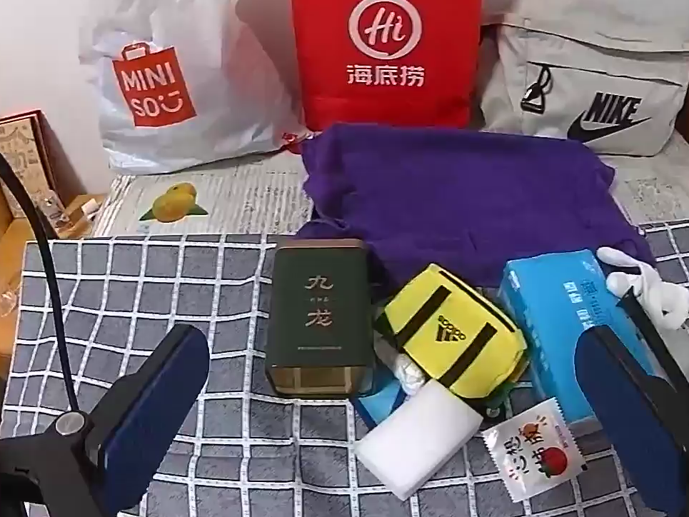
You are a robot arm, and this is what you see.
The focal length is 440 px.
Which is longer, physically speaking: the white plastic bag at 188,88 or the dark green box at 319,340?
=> white plastic bag
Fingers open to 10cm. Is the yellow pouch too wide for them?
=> Nope.
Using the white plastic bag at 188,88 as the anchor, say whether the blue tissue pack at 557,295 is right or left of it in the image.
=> right
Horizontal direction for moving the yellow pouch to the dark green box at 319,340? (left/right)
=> left
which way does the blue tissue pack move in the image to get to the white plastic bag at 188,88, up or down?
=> up
